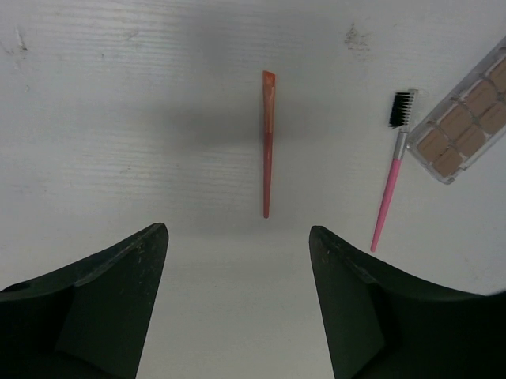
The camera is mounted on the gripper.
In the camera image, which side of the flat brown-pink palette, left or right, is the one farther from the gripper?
right
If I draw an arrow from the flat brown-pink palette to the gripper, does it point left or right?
left
